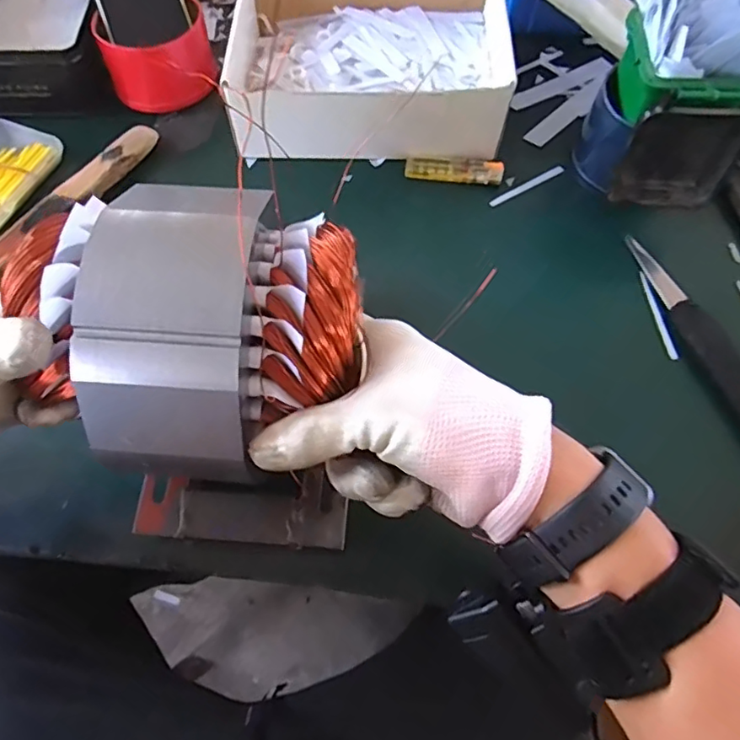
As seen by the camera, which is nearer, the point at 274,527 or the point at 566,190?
the point at 274,527

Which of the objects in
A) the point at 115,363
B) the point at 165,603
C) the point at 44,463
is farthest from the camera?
the point at 165,603

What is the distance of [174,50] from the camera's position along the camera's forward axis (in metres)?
0.499

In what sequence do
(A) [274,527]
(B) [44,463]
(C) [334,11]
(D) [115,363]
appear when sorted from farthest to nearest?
(C) [334,11] > (B) [44,463] > (A) [274,527] > (D) [115,363]

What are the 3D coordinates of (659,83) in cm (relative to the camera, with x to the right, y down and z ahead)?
(20.2, -20.2, 39.6)

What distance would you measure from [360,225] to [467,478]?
1.098 feet

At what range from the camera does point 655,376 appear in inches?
17.47

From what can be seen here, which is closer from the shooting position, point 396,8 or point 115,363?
point 115,363

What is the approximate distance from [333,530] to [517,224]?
1.021 ft

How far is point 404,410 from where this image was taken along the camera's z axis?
0.229 m

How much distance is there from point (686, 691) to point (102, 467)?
14.80 inches

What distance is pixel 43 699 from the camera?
1.489 feet

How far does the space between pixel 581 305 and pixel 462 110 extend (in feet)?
0.632

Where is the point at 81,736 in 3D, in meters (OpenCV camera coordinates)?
(-0.227, 0.287, 0.437)

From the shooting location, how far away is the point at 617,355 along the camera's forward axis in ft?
1.517

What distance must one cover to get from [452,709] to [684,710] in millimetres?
289

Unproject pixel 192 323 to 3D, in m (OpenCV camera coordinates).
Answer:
(-0.072, -0.019, 0.221)

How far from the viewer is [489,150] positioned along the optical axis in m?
0.501

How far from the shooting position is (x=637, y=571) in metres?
0.215

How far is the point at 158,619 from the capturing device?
1.029 m

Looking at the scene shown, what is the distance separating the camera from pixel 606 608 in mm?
218

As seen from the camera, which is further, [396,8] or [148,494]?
[396,8]
